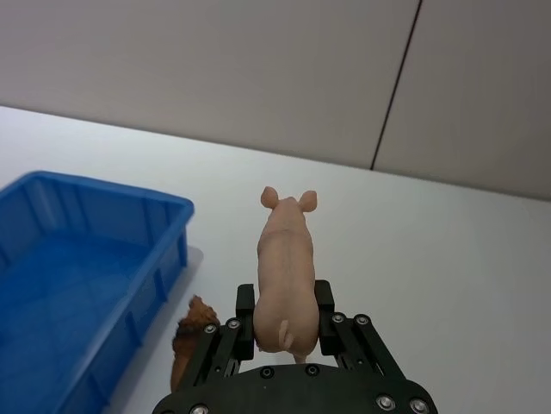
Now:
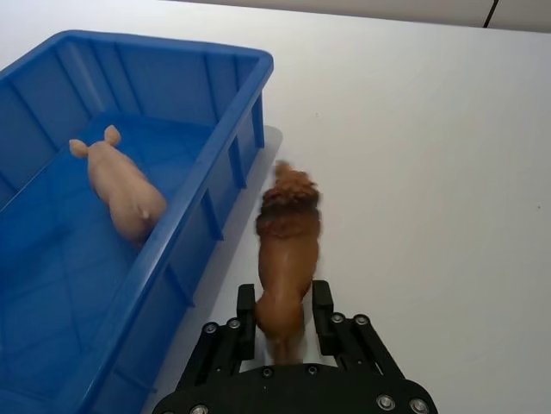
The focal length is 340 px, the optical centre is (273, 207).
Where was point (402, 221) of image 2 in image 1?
hidden
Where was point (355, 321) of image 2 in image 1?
on the gripper
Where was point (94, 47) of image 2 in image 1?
[57, 186]
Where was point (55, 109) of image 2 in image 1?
[15, 231]
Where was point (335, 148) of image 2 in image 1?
[243, 268]
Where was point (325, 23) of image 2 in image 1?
[251, 159]
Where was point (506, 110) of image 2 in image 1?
[375, 240]
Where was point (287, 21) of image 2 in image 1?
[222, 155]
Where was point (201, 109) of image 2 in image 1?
[139, 234]
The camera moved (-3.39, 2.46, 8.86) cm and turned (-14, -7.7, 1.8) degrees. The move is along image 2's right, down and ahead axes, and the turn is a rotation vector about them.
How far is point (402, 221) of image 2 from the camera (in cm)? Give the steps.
Same point in image 1: hidden, so can't triangulate
Estimated depth: about 23.6 cm
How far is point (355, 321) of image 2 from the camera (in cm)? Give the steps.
Same point in image 1: it moves with the camera, so can't triangulate
Estimated depth: about 14.6 cm
